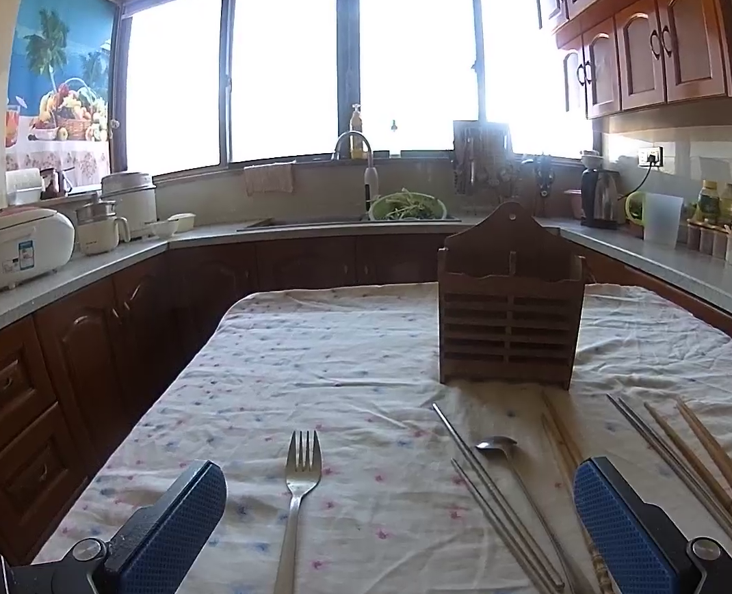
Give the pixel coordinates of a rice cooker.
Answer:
(24, 247)

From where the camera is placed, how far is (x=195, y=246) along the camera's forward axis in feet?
4.786

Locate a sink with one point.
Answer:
(311, 221)

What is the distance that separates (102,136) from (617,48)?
250.4 centimetres

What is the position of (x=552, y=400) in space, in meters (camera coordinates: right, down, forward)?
(0.183, 0.100, 0.378)

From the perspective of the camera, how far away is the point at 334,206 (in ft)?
6.331

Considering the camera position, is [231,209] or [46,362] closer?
[46,362]

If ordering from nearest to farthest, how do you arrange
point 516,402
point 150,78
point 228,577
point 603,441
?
point 228,577 → point 603,441 → point 516,402 → point 150,78

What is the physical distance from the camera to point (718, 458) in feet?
0.805

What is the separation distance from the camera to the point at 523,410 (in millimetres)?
367

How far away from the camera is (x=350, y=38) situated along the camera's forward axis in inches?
75.18

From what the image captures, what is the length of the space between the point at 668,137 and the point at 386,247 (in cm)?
128.2

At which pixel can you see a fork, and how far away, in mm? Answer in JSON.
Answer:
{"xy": [291, 534], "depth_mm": 236}

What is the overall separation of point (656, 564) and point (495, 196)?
6.011 feet

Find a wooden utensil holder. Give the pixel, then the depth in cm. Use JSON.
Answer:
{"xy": [512, 308], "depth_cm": 39.6}

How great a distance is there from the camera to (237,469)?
0.989 ft

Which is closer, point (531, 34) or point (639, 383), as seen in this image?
point (639, 383)

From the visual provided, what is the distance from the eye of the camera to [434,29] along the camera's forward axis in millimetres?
1884

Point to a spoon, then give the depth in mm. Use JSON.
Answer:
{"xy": [578, 590], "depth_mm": 171}

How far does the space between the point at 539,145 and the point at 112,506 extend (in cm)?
225.0

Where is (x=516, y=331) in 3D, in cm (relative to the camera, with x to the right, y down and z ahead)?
(15.0, 3.3, 40.3)

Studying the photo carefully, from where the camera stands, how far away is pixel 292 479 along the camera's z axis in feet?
0.956
